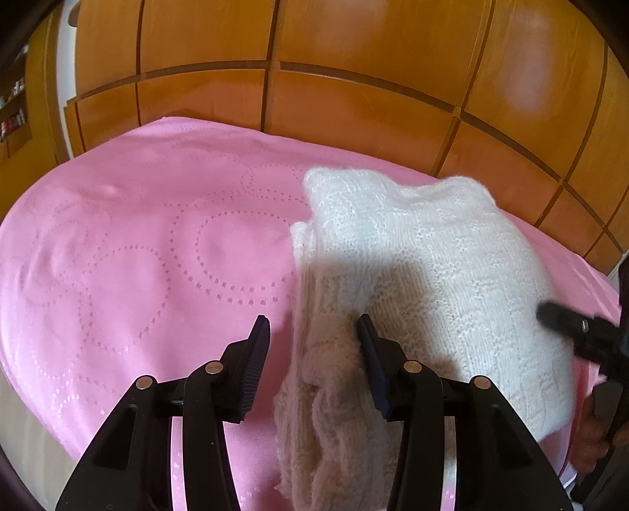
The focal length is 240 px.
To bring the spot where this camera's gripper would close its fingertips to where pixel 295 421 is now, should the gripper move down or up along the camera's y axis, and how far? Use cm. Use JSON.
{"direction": "down", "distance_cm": 4.5}

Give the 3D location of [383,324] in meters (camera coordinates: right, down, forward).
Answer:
(0.038, 0.034, 0.130)

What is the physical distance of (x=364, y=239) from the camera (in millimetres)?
150

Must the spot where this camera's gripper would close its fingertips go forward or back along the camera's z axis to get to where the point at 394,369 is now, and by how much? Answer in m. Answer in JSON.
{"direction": "back", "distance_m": 0.053}

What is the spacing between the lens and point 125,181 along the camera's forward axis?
248mm

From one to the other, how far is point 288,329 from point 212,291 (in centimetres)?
6.3

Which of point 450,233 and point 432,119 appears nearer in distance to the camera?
point 450,233

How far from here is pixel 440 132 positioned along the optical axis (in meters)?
0.378

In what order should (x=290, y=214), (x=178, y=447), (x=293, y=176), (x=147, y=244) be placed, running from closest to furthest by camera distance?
(x=178, y=447) < (x=147, y=244) < (x=290, y=214) < (x=293, y=176)

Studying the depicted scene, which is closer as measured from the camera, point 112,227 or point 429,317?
point 429,317

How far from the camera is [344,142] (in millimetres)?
438

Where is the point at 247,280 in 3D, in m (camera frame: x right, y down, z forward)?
(-0.051, 0.013, 0.179)

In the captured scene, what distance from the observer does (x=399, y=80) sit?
12.76 inches

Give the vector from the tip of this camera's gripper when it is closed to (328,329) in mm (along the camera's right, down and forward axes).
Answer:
(7, -2, -11)

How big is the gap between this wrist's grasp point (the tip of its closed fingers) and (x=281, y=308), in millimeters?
44

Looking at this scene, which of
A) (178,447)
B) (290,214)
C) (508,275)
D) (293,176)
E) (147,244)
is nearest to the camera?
(178,447)

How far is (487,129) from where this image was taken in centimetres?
34.1

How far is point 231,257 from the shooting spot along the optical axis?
0.627 feet

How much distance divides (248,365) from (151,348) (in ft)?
0.324

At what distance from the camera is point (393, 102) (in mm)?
358

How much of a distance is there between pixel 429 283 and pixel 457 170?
1.399 ft

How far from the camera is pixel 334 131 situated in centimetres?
42.4

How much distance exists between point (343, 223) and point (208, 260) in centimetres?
11.2

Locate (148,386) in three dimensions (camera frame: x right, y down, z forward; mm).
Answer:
(-59, 43, 63)

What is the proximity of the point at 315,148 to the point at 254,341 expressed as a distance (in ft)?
1.296

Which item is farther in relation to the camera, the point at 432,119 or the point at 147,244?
the point at 432,119

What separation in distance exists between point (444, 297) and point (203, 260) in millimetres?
179
